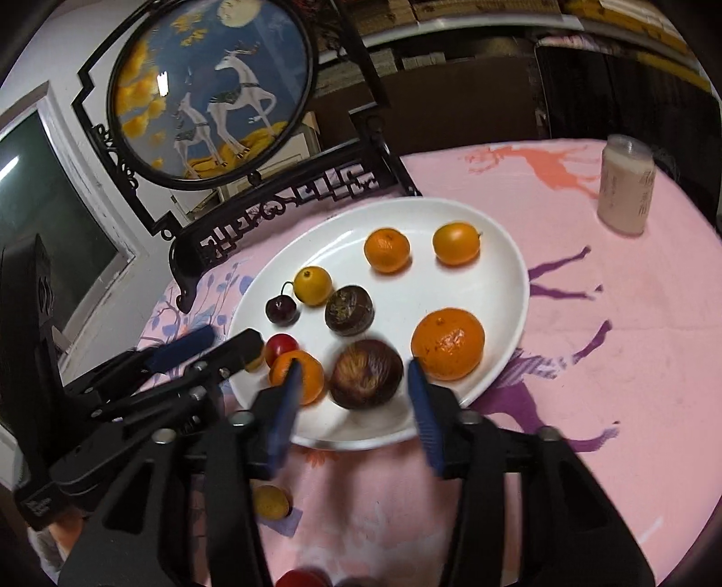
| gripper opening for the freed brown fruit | 3.6cm |
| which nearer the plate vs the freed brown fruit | the freed brown fruit |
